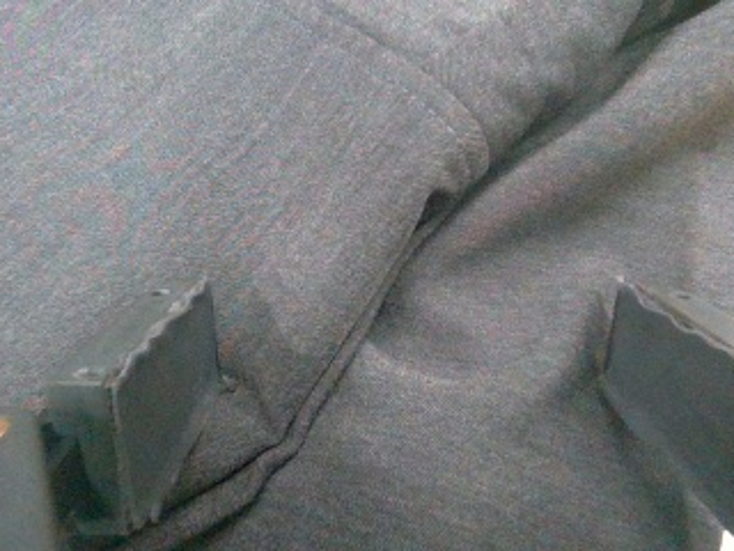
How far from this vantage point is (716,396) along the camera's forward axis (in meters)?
0.066

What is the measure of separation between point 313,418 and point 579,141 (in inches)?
2.94

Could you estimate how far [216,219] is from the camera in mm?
103

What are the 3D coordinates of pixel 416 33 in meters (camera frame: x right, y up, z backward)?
(0.010, 0.050, -0.103)

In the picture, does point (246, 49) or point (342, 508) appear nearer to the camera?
point (342, 508)

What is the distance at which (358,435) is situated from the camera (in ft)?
0.285

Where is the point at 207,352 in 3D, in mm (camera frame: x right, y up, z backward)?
(-27, -13, -85)

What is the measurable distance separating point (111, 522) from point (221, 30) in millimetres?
109

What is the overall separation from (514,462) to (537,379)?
1.5 centimetres

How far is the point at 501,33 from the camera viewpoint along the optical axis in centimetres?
10.0

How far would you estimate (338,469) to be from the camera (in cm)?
8.6

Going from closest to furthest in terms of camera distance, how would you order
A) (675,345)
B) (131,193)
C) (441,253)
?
(675,345) < (441,253) < (131,193)

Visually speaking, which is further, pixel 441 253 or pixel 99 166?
pixel 99 166

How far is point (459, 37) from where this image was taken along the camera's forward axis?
0.101 meters

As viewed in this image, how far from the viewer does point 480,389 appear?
0.289 ft

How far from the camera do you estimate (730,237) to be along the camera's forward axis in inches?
3.91

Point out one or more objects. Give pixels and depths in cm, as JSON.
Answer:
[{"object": "cloth", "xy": [228, 173], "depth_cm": 11.3}]

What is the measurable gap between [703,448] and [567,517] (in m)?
0.025
